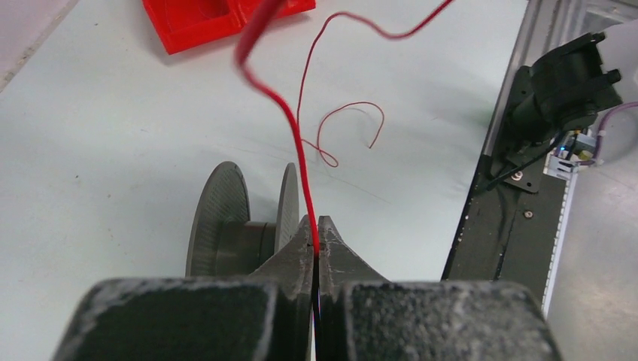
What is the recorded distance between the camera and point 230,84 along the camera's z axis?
0.498m

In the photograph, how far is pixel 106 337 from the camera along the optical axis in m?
0.031

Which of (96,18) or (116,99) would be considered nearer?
(116,99)

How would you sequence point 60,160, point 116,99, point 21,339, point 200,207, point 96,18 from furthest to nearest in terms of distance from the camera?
1. point 96,18
2. point 116,99
3. point 60,160
4. point 21,339
5. point 200,207

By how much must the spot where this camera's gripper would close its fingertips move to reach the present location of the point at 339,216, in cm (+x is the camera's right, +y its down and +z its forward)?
(2.6, 3.0, 28.8)

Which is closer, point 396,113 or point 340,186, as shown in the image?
point 340,186

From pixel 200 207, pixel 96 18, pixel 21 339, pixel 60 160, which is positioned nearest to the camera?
pixel 200 207

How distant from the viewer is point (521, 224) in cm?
42.9

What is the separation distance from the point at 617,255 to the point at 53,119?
0.814m

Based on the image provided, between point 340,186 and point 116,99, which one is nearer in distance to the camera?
point 340,186

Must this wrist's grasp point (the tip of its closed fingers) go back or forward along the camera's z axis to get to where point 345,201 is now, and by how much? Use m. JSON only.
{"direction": "forward", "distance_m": 0.295}

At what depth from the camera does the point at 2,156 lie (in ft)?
1.521

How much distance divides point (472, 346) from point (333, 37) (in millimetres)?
554

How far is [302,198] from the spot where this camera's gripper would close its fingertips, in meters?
0.291

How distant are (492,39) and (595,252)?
351 millimetres

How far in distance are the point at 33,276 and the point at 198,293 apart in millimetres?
534

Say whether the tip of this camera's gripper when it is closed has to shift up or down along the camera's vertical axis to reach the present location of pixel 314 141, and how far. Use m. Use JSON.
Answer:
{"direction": "up", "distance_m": 0.077}

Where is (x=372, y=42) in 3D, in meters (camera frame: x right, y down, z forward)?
(0.082, -0.224, 0.523)

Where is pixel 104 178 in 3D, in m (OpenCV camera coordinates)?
(-0.305, -0.003, 0.453)

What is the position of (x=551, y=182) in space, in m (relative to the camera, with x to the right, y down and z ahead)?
(0.320, 0.002, 0.447)

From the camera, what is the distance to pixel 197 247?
0.253 metres

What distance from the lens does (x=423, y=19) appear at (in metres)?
0.537

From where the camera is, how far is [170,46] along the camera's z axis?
0.479 metres

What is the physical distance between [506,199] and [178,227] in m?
0.447

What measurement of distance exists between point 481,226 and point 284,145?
293 millimetres

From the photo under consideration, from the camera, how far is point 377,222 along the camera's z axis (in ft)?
1.429

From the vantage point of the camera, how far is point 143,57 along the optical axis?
1.686 feet
